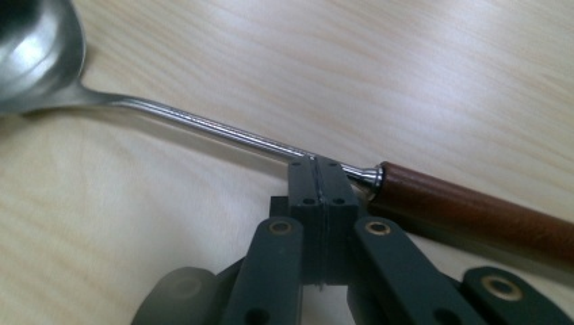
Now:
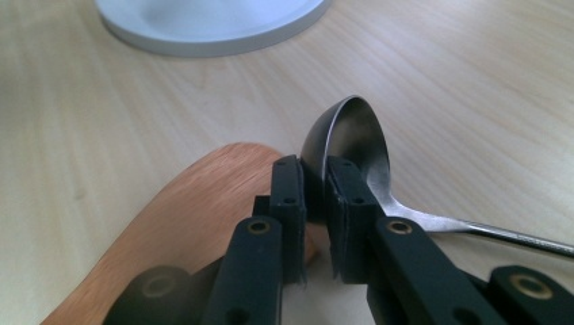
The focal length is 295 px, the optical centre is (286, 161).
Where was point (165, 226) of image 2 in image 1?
out of view
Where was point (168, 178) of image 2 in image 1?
out of view
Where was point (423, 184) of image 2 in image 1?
[125, 44]
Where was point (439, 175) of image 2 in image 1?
[145, 33]
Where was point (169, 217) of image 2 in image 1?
out of view
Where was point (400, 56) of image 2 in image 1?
out of view
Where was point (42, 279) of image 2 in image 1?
out of view
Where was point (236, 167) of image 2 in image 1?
out of view
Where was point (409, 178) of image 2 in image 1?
[110, 40]
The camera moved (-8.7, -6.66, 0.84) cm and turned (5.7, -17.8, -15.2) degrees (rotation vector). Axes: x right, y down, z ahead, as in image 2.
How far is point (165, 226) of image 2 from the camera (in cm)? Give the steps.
Match in image 1: out of view, so can't triangulate
Depth by eye ≈ 13.5 cm
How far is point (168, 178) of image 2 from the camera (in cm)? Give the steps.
Match in image 1: out of view, so can't triangulate
Depth by eye ≈ 15.8 cm
